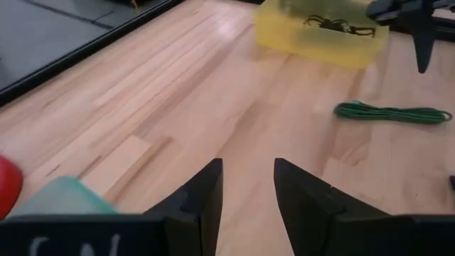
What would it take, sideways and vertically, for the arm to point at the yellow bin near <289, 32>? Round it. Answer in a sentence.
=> The gripper is lined up with the yellow bin near <289, 32> once it moves 11 centimeters right and 8 centimeters up.
